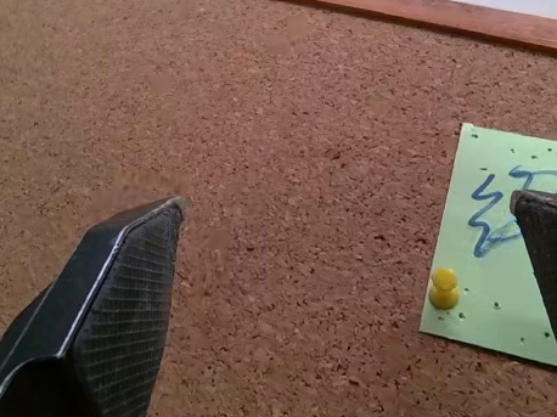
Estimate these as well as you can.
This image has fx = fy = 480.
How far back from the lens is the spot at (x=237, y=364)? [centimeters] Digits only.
12.9
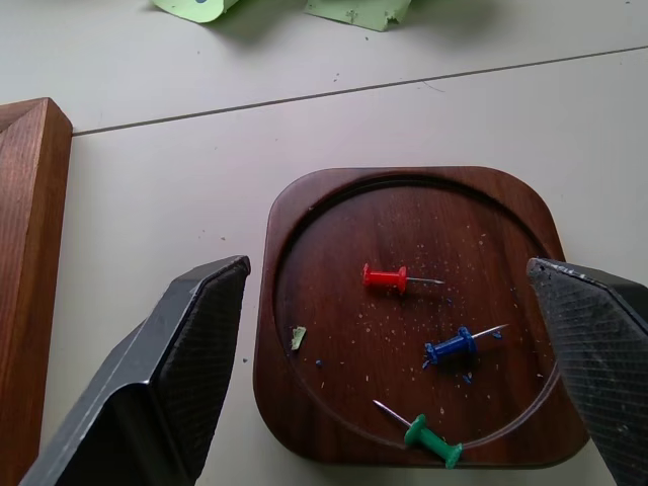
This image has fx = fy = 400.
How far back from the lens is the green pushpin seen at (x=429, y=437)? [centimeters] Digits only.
11.9
